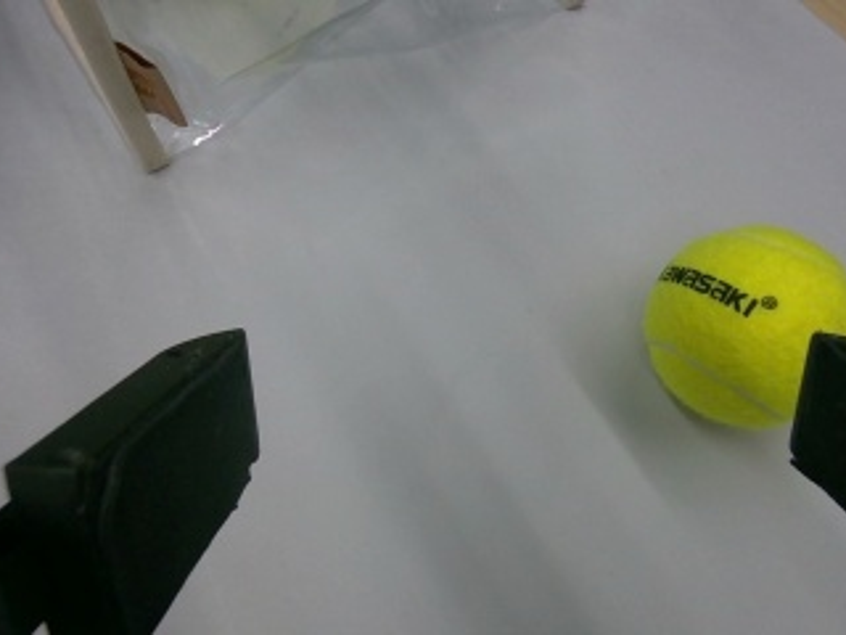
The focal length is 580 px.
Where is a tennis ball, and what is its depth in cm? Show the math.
Pixel: (754, 289)
Endpoints: (680, 397), (814, 244)
Size in pixels = √((814 − 680)² + (397 − 244)²) = 203 px
Actual size ≈ 6.1 cm
Distance from the camera = focal length × actual size ÷ size in pixels = 580 × 6.1 ÷ 203 = 17.4 cm
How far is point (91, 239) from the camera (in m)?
0.229
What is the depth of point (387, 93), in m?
0.270
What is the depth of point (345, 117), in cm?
26.2
